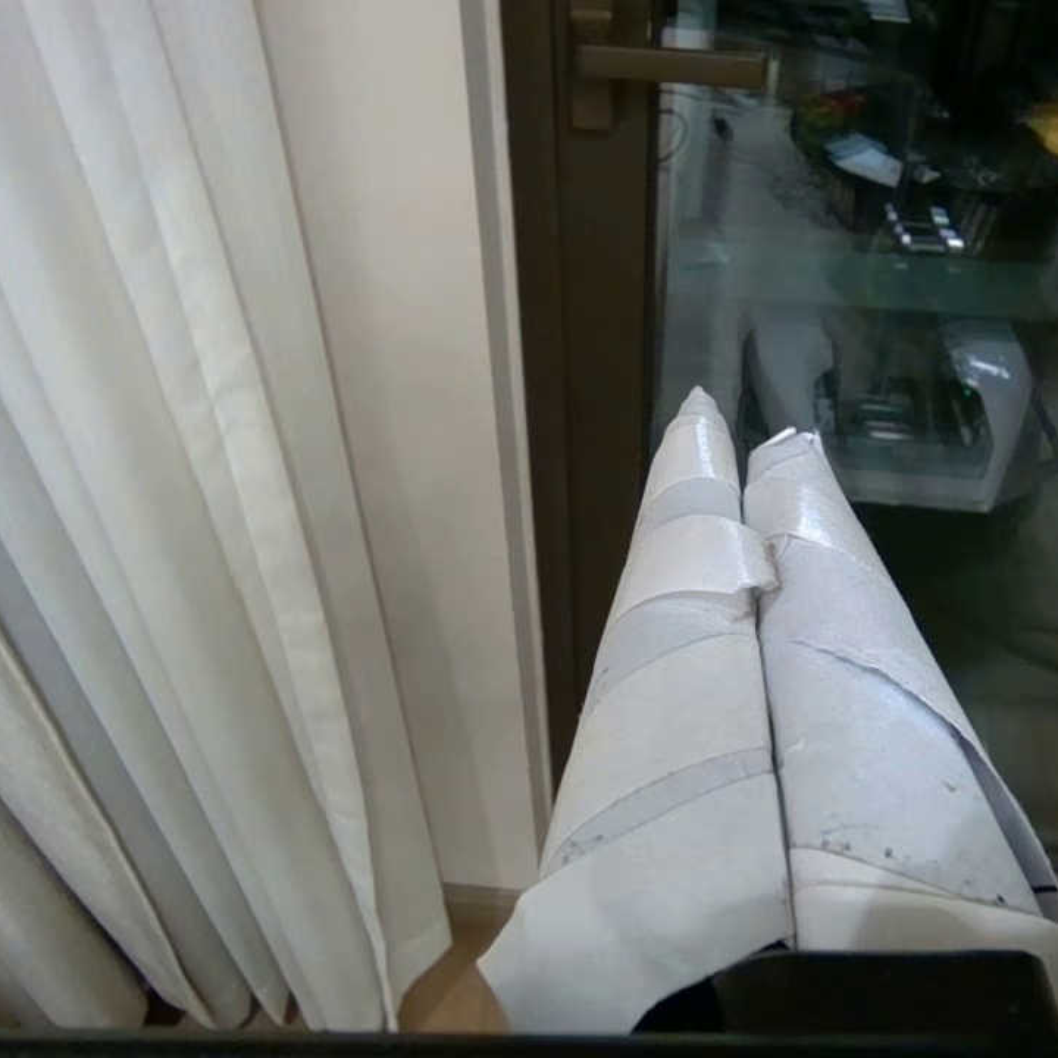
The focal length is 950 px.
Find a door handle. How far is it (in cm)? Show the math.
Position in the image: (606, 63)
Endpoints: (572, 65), (766, 65)
Size in pixels = 766 − 572 = 194 px
Physical size ≈ 11.8 cm
Distance from the camera = focal length × physical size / size in pixels = 950 × 11.8 / 194 = 57.8 cm
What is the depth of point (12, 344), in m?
0.493
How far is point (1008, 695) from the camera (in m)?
1.057
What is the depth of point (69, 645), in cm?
65.2
